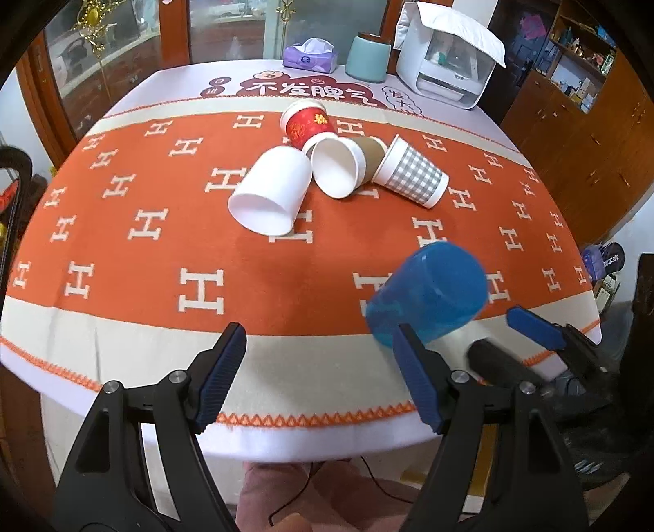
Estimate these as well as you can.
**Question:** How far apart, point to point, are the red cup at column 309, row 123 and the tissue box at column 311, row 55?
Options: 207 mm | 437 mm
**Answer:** 437 mm

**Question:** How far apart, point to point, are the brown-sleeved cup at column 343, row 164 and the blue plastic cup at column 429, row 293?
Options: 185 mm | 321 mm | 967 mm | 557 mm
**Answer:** 185 mm

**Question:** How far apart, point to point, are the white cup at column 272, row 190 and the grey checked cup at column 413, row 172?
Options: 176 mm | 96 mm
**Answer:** 176 mm

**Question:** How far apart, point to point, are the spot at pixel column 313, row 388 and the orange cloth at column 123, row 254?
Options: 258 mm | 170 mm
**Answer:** 258 mm

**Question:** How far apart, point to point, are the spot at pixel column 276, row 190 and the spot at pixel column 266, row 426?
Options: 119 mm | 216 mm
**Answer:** 216 mm

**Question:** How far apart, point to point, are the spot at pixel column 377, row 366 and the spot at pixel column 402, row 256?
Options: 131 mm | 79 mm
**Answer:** 131 mm

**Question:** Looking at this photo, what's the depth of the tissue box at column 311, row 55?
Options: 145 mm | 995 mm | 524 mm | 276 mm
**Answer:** 524 mm

